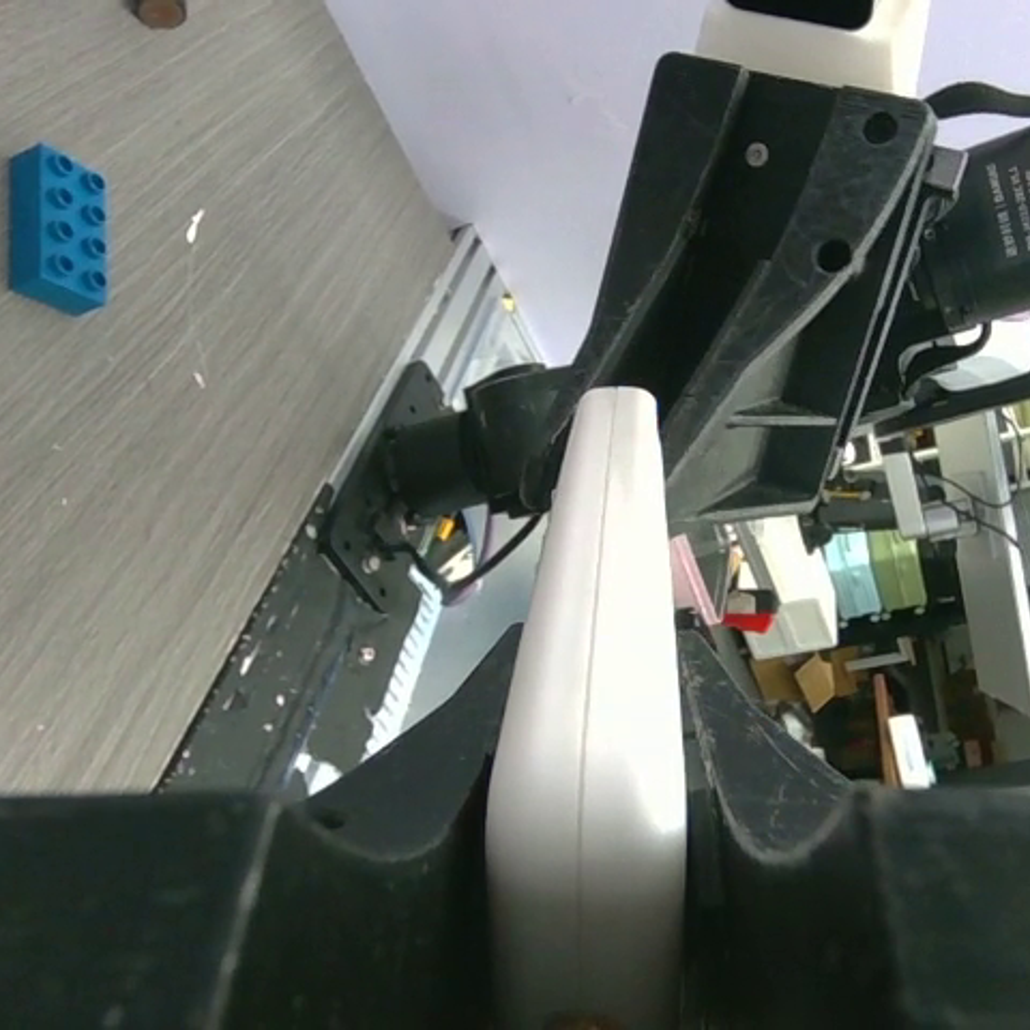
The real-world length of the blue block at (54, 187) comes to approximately 7 cm.
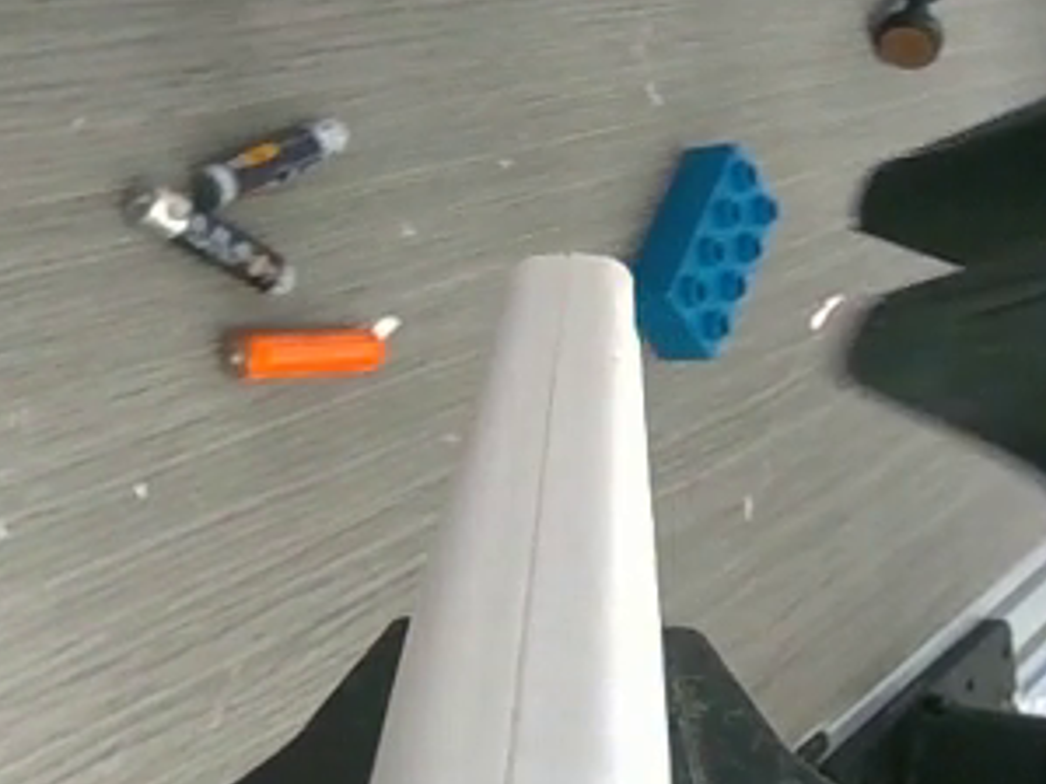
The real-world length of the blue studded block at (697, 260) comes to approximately 7 cm.
